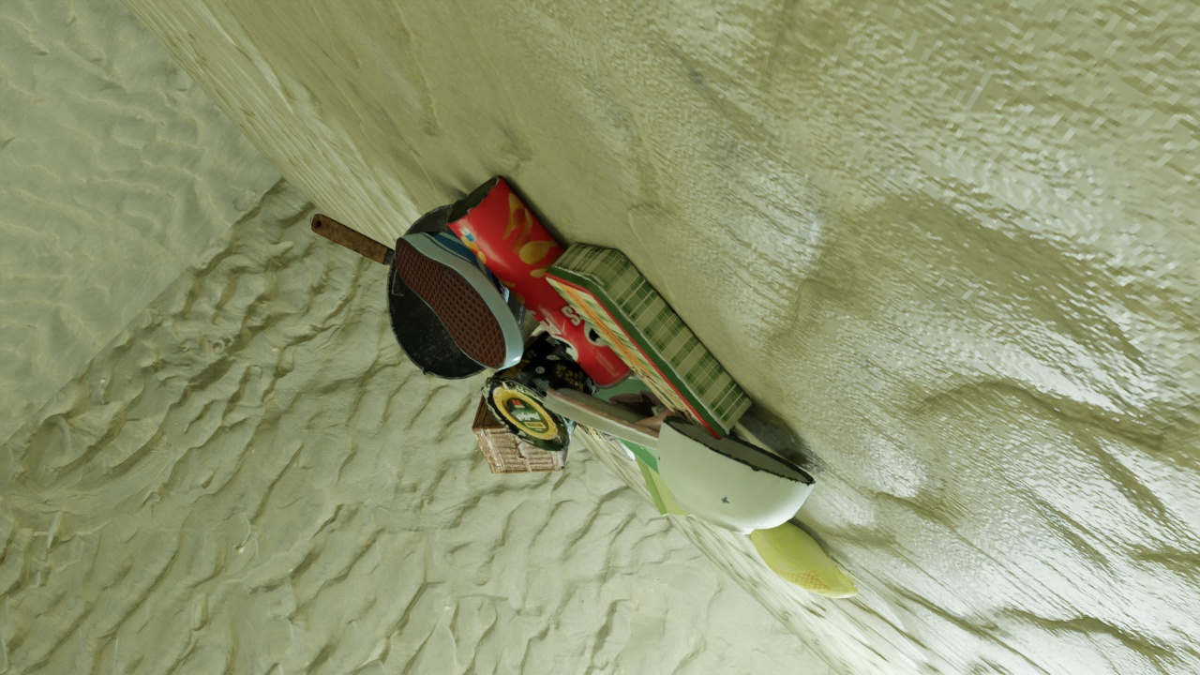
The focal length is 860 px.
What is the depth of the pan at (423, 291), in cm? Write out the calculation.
Opposite edges: (325, 215), (449, 379)
Real size across the view ≈ 24.7 cm
Size in the image = √((449 − 325)² + (379 − 215)²) = 206 px
Distance = focal length × real size / size in the image = 860 × 24.7 / 206 = 103.1 cm
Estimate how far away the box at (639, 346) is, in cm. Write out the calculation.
Opposite edges: (568, 249), (734, 426)
Real size across the view ≈ 22.2 cm
Size in the image = √((734 − 568)² + (426 − 249)²) = 243 px
Distance = focal length × real size / size in the image = 860 × 22.2 / 243 = 78.6 cm
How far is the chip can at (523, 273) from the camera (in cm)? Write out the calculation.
Opposite edges: (466, 196), (631, 372)
Real size across the view ≈ 23.6 cm
Size in the image = √((631 − 466)² + (372 − 196)²) = 241 px
Distance = focal length × real size / size in the image = 860 × 23.6 / 241 = 84.2 cm
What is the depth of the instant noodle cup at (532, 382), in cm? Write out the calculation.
Opposite edges: (499, 370), (567, 448)
Real size across the view ≈ 13.5 cm
Size in the image = √((567 − 499)² + (448 − 370)²) = 103 px
Distance = focal length × real size / size in the image = 860 × 13.5 / 103 = 112.7 cm
